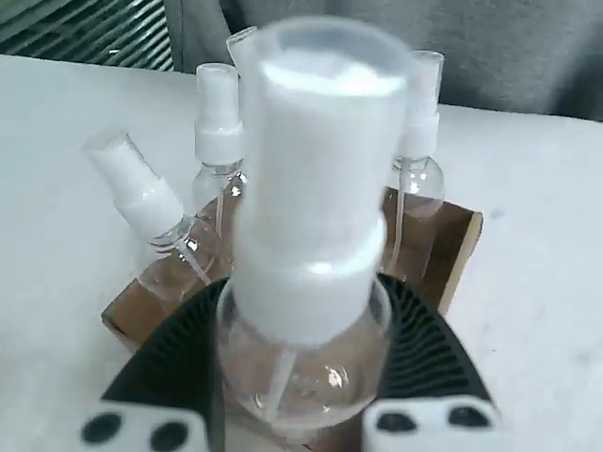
[request] Tell me how far into the scene the spot at pixel <586, 175> sits, measured from the camera. Answer in mm.
[reply] about 329 mm
[request] whether the spot at pixel <206, 72> is farther from the viewer than the spot at pixel <519, 178>
(Y/N)
[reply] N
[request] If you measured from the camera, would the spot at pixel <208, 73> or the spot at pixel <563, 306> be closer?
[reply] the spot at pixel <208, 73>
[request] Could you estimate how far the spot at pixel <365, 379> is from the camera? Answer in mm.
[reply] about 102 mm
[request] Find the distance between the spot at pixel <216, 312> and the camera. Answer in mm.
[reply] about 108 mm
